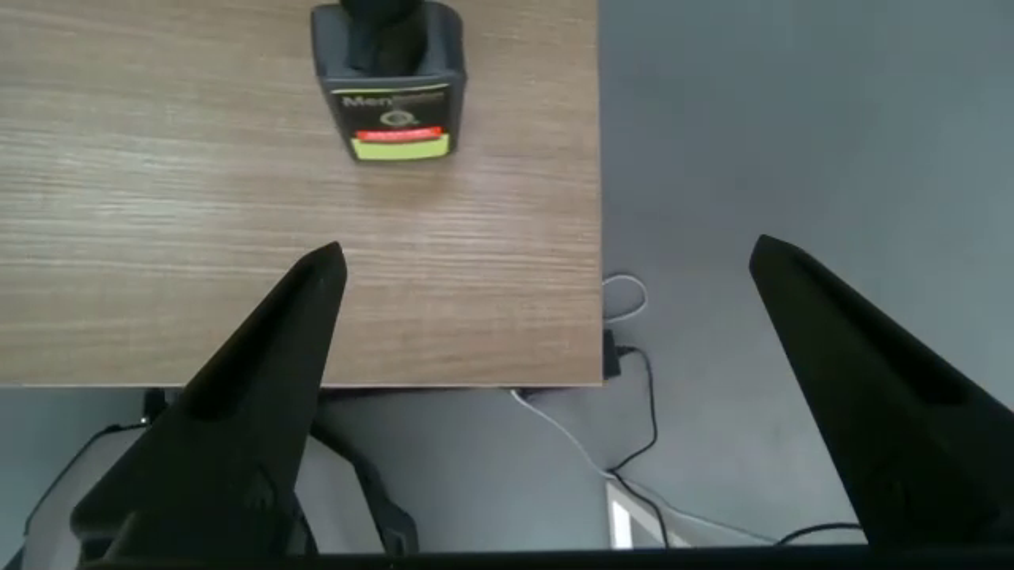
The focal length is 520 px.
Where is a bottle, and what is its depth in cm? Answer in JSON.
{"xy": [388, 49], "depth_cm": 21.9}
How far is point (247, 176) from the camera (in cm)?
31.4
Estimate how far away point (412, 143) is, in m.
0.298
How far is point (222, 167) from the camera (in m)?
0.312
